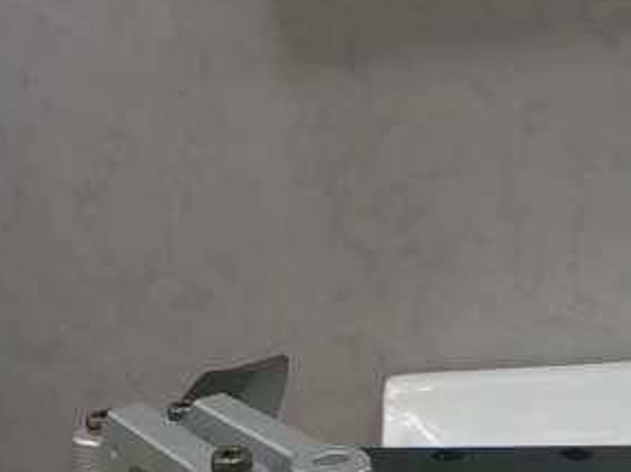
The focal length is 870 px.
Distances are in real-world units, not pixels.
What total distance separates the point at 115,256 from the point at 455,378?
0.28 meters

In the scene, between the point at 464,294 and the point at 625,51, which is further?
the point at 464,294

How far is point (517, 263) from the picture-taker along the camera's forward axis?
0.64 m

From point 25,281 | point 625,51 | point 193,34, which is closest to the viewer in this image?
point 625,51

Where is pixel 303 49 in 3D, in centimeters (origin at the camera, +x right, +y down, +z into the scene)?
(-0.7, -13.5, 63.3)

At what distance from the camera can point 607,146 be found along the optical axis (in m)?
0.60

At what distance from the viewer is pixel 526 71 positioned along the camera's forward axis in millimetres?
601

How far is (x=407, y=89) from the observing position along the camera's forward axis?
2.046ft

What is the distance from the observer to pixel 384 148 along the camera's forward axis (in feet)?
2.10

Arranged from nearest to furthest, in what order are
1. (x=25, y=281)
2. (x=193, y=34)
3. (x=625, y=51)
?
(x=625, y=51) → (x=193, y=34) → (x=25, y=281)

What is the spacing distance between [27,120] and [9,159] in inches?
1.39

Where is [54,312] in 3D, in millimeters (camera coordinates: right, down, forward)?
(-204, 59, 737)

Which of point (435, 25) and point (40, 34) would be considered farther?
point (40, 34)

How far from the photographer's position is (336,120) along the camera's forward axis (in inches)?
25.27

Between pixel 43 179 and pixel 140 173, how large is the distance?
0.257 feet

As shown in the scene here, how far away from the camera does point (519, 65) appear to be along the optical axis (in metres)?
0.60

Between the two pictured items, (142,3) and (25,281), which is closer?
(142,3)

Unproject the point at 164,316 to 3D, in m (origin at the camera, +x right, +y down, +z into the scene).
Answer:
(-0.115, 0.062, 0.717)

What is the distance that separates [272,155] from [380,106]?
0.295 ft

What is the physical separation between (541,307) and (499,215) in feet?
0.26

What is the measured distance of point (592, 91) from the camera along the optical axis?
59.5cm

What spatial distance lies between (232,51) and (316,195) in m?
0.12

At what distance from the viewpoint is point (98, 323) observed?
73.2 cm
